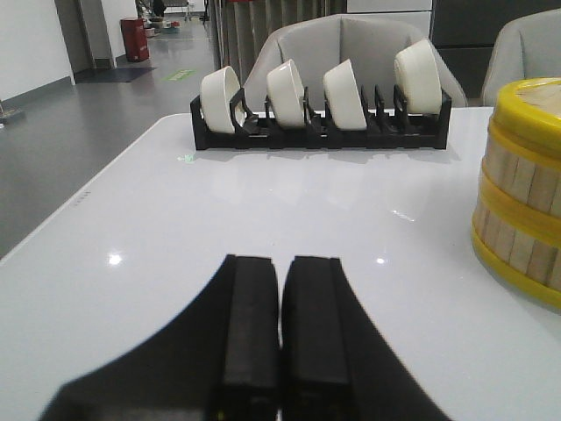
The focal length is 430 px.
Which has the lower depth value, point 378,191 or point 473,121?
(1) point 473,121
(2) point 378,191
(2) point 378,191
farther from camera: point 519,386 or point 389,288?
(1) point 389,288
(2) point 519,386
(1) point 389,288
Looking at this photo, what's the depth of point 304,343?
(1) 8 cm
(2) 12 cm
(1) 8 cm
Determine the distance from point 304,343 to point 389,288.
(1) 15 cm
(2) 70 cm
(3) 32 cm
(3) 32 cm
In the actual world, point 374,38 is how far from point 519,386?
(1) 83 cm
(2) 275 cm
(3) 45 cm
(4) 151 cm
(1) 83 cm
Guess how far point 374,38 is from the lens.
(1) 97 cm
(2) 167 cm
(1) 97 cm
